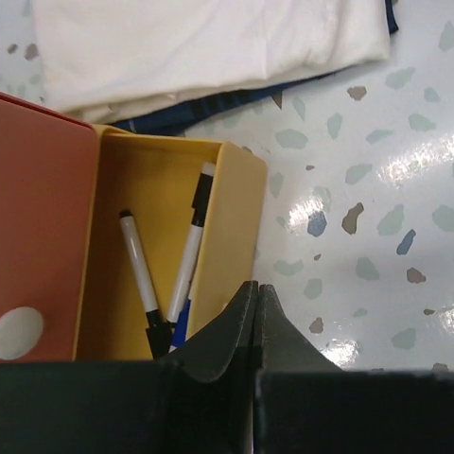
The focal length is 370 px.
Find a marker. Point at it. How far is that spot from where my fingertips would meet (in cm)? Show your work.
Where the fingertips would meet: pixel (258, 291), depth: about 14.8 cm
Marker: pixel (182, 298), depth: about 24.4 cm
Forward = object depth - fingertip depth = 24.4 - 14.8 = 9.6 cm
Right of the fingertips: about -5.6 cm
Down from the fingertips: about 2.1 cm
Total distance = sqrt(forward^2 + right^2 + down^2) = sqrt(9.6^2 + (-5.6)^2 + 2.1^2) = 11.3 cm
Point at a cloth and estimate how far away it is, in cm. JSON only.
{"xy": [123, 59], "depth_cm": 22.3}
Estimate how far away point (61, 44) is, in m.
0.232
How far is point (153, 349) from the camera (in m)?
0.244
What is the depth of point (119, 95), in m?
0.220
